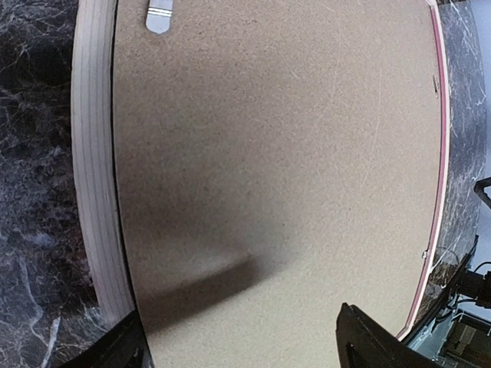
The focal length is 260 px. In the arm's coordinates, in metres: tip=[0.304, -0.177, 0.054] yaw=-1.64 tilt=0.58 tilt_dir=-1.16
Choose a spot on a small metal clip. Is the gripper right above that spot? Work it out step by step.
Small metal clip: pixel (159, 15)
Going straight down, the gripper lands at: (216, 294)
Error right in the picture ≈ -0.020 m
Error up in the picture ≈ 0.121 m
Picture right, in the arm's axes = (cos(yaw), sin(yaw)) = (cos(-1.64), sin(-1.64)) = (-0.069, -0.998)
Picture up, in the arm's axes = (-sin(yaw), cos(yaw)) = (0.998, -0.069)
Move = error right × picture right + error up × picture up = -0.020 × (-0.069, -0.998) + 0.121 × (0.998, -0.069) = (0.122, 0.012) m
Goal = tip + move = (0.304, -0.177) + (0.122, 0.012) = (0.426, -0.165) m
Distance to move = √(0.122² + 0.012²) = 0.123 m
Lined up (within 0.02 m)? 0.123 ≥ 0.02, so no
